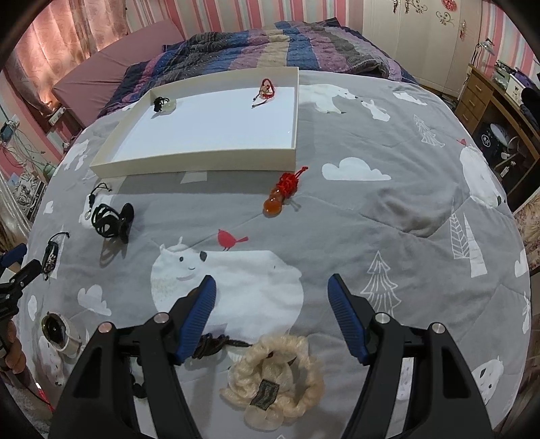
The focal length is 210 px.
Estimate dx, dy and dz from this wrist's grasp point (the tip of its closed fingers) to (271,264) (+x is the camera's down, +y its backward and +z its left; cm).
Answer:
(0.0, -5.0, 0.0)

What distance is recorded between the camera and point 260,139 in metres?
0.255

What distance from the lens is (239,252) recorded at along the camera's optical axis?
187 mm

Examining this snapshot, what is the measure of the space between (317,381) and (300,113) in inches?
12.44

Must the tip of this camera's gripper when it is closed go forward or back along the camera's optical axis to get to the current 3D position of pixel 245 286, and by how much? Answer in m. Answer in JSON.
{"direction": "forward", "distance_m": 0.043}

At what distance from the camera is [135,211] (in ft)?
0.733

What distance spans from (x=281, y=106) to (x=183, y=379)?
14.50 inches

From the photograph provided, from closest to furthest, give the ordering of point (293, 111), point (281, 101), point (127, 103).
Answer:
point (293, 111), point (281, 101), point (127, 103)

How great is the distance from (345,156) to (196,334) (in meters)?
0.234

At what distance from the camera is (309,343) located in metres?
0.145

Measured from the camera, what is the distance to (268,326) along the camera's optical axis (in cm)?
15.5

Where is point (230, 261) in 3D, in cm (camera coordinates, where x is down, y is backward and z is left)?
(3.6, -18.4, 3.7)

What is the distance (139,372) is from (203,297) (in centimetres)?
15.2

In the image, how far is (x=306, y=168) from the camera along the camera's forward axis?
0.728 feet

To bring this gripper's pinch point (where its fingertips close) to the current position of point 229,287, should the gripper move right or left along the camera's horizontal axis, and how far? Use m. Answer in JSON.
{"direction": "left", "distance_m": 0.037}

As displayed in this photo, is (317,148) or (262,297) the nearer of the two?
(262,297)

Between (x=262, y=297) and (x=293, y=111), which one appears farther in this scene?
(x=293, y=111)

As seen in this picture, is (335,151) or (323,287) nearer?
(323,287)

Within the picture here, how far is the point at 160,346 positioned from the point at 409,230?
22.1 cm

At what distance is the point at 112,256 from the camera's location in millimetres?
197

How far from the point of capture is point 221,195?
219 mm

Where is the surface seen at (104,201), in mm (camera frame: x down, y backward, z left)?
(-31, -241, 253)

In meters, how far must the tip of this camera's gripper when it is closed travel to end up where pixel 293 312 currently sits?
0.051

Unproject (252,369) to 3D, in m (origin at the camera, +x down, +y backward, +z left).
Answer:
(0.104, -0.120, 0.013)

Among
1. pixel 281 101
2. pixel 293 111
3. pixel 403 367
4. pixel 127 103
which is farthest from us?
pixel 127 103

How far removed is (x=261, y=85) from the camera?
32.3 centimetres

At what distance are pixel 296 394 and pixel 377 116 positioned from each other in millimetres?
360
